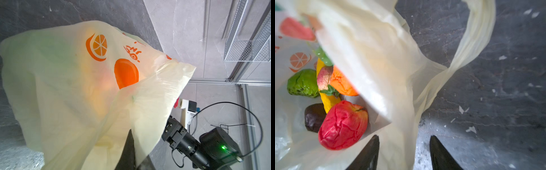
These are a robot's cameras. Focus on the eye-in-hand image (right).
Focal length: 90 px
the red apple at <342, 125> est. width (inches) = 2.4
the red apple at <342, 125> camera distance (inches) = 5.6
